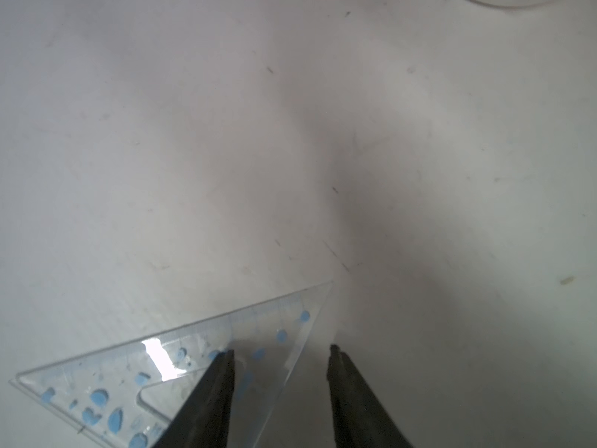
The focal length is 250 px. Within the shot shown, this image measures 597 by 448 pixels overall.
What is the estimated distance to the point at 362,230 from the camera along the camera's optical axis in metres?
0.107

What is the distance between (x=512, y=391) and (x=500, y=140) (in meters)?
0.100

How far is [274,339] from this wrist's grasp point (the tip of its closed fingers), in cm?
0.9

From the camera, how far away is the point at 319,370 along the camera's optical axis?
0.317 ft

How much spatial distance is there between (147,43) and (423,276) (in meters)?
0.151

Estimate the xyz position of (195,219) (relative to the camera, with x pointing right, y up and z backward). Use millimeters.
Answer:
(-41, 2, -97)

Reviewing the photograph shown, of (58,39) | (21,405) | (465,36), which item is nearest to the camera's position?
(21,405)

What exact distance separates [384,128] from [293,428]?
119 millimetres

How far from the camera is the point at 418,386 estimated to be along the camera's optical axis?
0.333 ft

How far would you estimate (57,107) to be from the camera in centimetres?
9.5

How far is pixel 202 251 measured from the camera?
0.315 feet

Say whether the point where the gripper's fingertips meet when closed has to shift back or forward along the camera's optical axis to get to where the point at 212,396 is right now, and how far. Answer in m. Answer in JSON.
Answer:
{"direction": "back", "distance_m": 0.026}

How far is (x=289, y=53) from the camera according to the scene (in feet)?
0.376

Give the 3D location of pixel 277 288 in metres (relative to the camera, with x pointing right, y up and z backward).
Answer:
(-0.009, -0.023, -0.099)

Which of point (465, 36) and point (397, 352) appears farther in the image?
point (465, 36)

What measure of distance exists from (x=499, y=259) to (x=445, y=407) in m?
0.061

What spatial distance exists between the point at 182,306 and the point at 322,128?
8.9 cm

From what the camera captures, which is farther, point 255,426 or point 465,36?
point 465,36

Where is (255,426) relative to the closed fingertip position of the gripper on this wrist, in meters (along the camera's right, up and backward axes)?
(-0.009, -0.018, 0.005)

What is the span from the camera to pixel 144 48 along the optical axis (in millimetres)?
105

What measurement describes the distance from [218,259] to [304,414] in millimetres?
63

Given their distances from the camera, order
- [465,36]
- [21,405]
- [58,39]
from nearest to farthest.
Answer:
[21,405] → [58,39] → [465,36]

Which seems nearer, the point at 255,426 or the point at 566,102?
the point at 255,426

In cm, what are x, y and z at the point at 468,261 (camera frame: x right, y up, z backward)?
(7.1, -1.5, -11.2)

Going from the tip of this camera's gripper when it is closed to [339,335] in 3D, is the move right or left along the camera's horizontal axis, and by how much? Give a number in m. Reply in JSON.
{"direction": "right", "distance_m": 0.022}

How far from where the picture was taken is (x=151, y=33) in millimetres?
106

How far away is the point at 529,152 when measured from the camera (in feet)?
0.410
